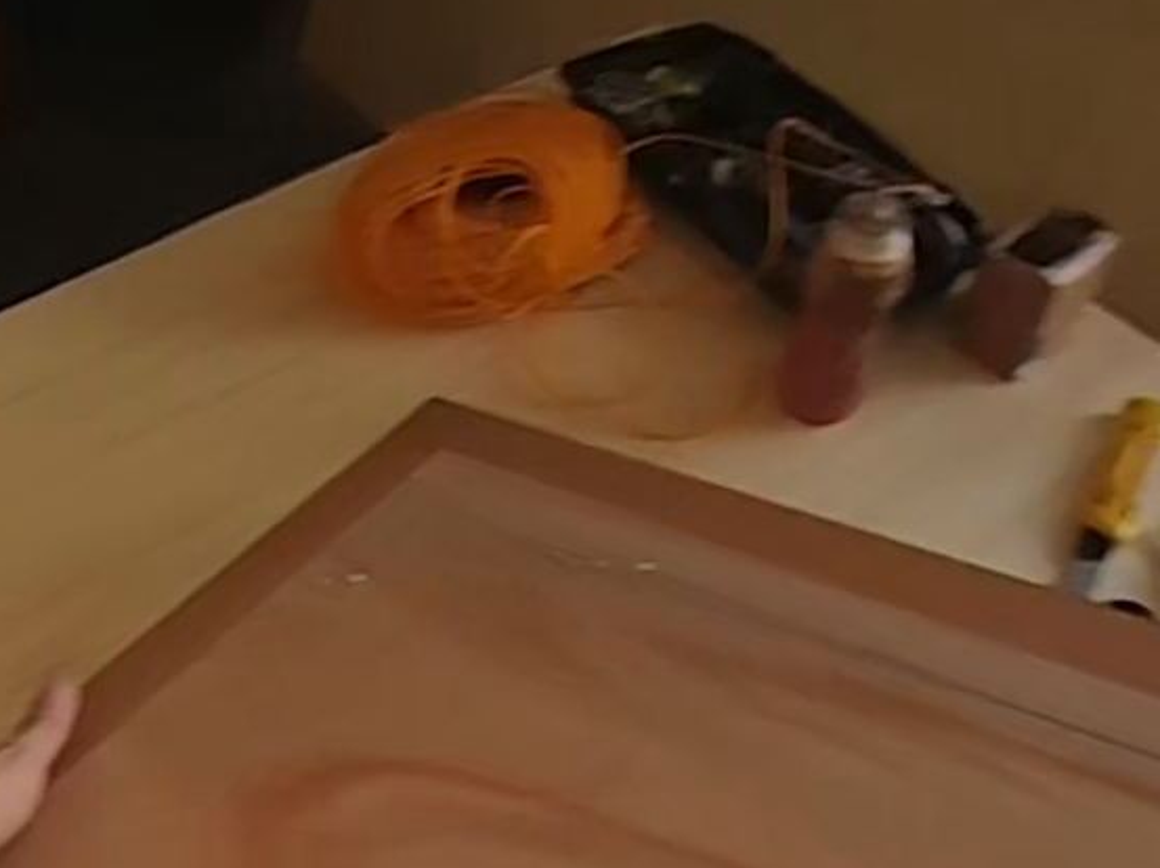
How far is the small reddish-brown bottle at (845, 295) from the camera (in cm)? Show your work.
Edge pixels: (892, 193), (796, 422)
Real span ≈ 15.8 cm
Span in pixels = √((892 − 796)² + (422 − 193)²) = 248 px
Focal length ≈ 1300 px
Distance = focal length × real span / span in pixels = 1300 × 15.8 / 248 = 82.8 cm
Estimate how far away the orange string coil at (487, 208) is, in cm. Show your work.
Edge pixels: (331, 217), (648, 215)
Real span ≈ 23.0 cm
Span in pixels = √((648 − 331)² + (217 − 215)²) = 317 px
Distance = focal length × real span / span in pixels = 1300 × 23.0 / 317 = 94.3 cm
